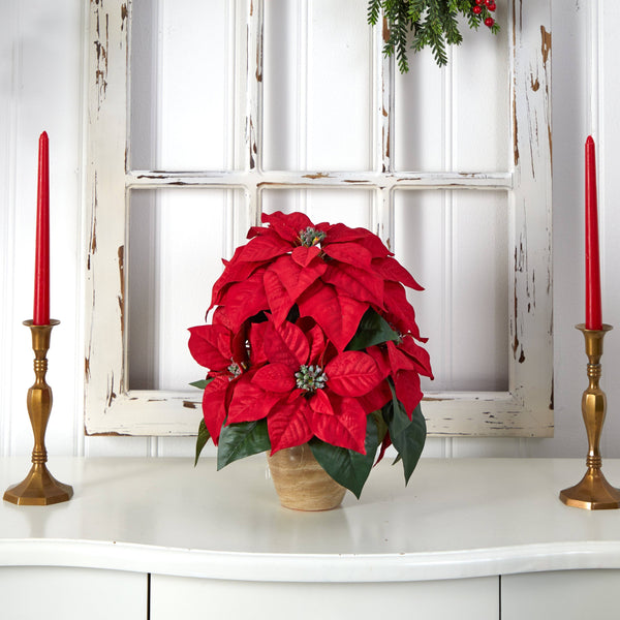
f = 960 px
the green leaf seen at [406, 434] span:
0.4 ft
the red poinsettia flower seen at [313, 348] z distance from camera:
3.7 ft
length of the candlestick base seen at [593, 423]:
0.8 ft
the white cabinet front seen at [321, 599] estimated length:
1.3 ft
